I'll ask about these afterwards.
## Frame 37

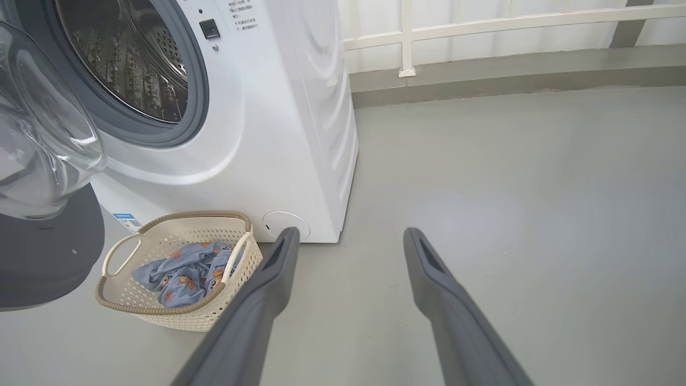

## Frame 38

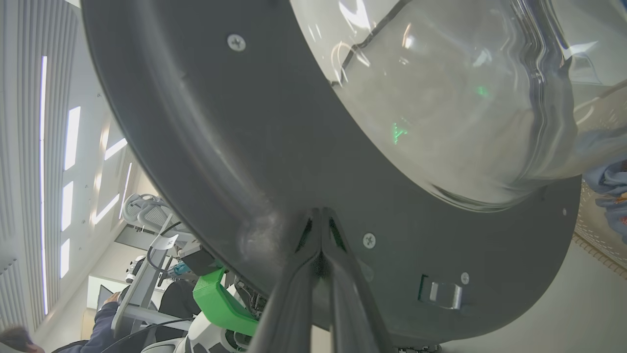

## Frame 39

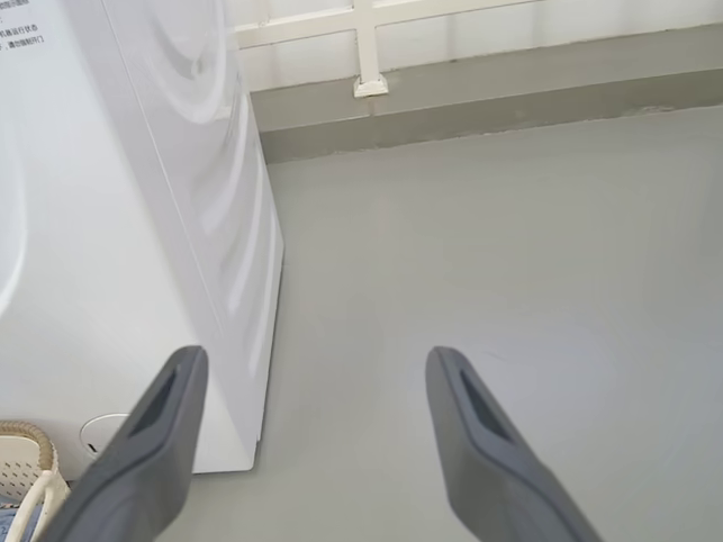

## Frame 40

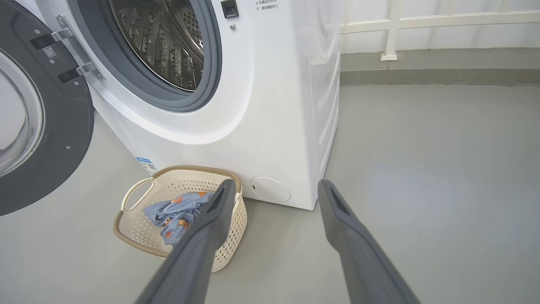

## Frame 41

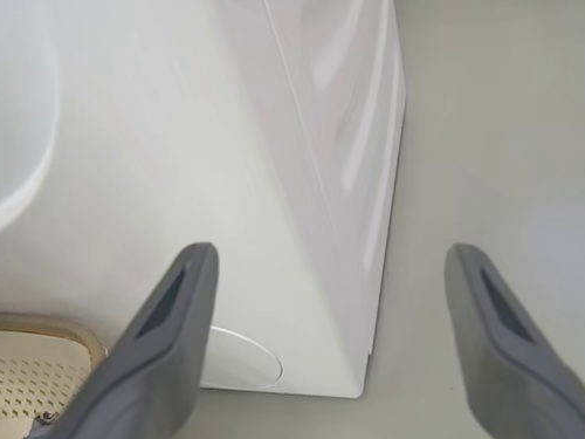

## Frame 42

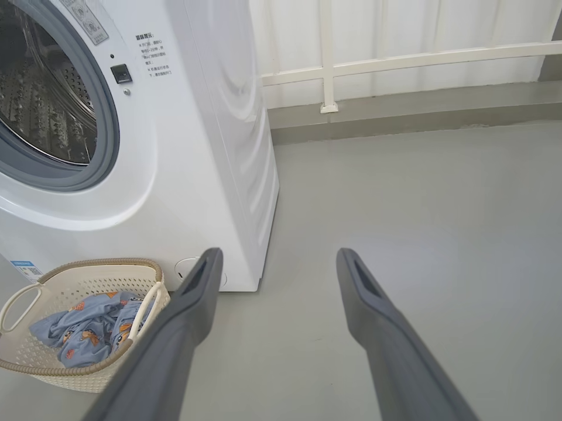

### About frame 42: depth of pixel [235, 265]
Approximately 54.9 cm.

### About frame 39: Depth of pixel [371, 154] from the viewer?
Approximately 116.3 cm.

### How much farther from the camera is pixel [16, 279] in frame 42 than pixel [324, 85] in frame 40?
32.9 cm.

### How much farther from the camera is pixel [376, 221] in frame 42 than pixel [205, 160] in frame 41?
46.0 cm.

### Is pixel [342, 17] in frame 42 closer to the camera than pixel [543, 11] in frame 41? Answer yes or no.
No.

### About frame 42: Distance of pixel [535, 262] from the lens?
Approximately 57.7 cm.

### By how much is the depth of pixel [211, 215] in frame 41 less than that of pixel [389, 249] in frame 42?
34.4 cm.

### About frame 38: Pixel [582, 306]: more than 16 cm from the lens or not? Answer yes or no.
Yes.

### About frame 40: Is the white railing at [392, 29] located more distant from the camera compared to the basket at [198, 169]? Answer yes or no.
Yes.

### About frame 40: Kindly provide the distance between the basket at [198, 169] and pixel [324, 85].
Approximately 37.3 cm.

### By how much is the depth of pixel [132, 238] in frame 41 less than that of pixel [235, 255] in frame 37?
9.2 cm.

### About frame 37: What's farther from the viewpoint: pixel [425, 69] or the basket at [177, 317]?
Pixel [425, 69].

